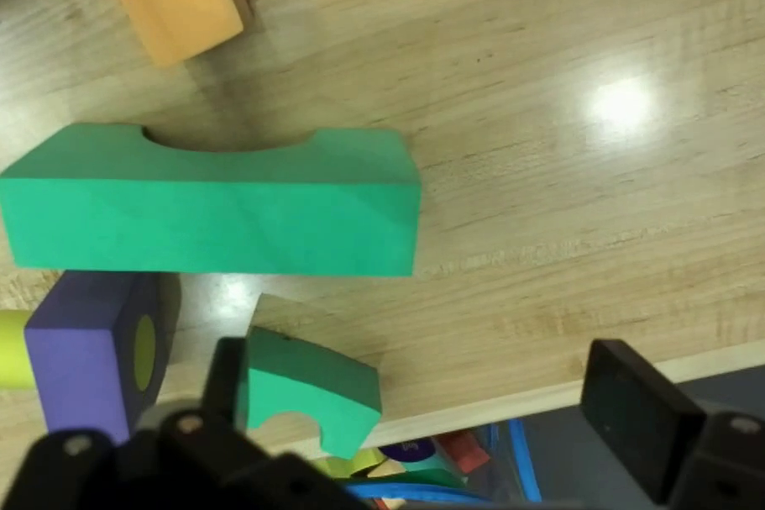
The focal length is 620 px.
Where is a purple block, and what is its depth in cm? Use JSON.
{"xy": [86, 361], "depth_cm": 25.8}
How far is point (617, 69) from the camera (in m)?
0.268
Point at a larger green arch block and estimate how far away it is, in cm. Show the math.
Position in the image: (212, 226)
Endpoints: (206, 272), (208, 152)
Span in pixels = √((208 − 206)² + (272 − 152)²) = 120 px
Real span ≈ 4.8 cm
Distance = focal length × real span ÷ span in pixels = 620 × 4.8 ÷ 120 = 24.8 cm
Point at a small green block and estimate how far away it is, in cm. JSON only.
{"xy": [311, 381], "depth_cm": 32.5}
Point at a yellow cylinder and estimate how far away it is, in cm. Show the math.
Position in the image: (5, 349)
Endpoints: (1, 310), (4, 390)
Span in pixels = √((4 − 1)² + (390 − 310)²) = 80 px
Real span ≈ 3.8 cm
Distance = focal length × real span ÷ span in pixels = 620 × 3.8 ÷ 80 = 29.4 cm
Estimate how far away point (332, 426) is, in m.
0.339
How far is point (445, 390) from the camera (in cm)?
36.5
